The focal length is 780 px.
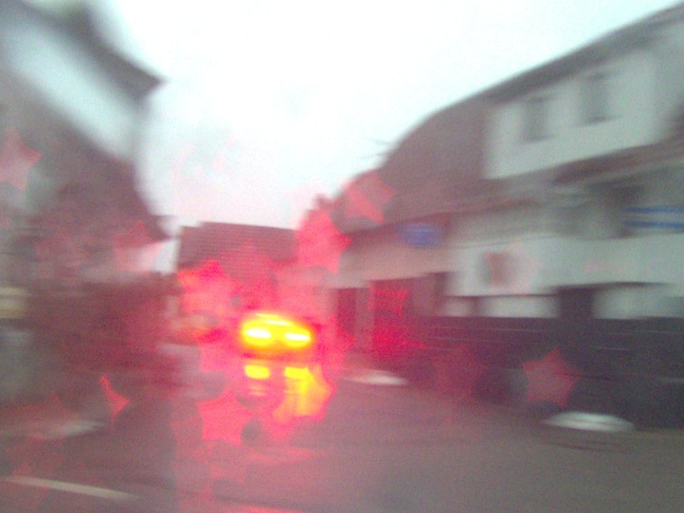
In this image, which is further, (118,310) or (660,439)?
(118,310)

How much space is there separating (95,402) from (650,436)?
8.26 m

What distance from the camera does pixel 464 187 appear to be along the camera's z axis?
21683 mm

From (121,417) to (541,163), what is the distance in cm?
1151

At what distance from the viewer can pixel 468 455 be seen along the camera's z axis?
881 cm

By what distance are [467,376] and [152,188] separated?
6.84 meters

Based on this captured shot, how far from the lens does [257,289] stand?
147ft

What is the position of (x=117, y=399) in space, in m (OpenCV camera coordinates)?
(-3.66, 2.26, 12.27)

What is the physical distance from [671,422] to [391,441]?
3.87 m

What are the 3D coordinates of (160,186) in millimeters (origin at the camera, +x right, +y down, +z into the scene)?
(-3512, -1319, 14941)

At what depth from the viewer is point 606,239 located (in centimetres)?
1632

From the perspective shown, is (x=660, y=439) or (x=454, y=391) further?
(x=454, y=391)

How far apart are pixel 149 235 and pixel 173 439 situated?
476 cm

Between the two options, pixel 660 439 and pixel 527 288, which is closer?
pixel 660 439

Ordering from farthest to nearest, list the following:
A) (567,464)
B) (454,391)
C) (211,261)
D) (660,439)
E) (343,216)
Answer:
(211,261) > (343,216) > (454,391) > (660,439) > (567,464)

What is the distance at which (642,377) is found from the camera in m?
10.8

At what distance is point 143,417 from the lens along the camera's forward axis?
11.4 meters

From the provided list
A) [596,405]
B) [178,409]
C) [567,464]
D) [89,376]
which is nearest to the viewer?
[567,464]

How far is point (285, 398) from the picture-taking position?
13.4 meters

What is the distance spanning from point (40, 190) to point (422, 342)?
24.9 feet

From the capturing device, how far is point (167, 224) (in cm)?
1351

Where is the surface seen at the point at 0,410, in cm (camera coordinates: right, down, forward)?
(-541, 236, 1173)

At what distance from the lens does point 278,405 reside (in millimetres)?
12510
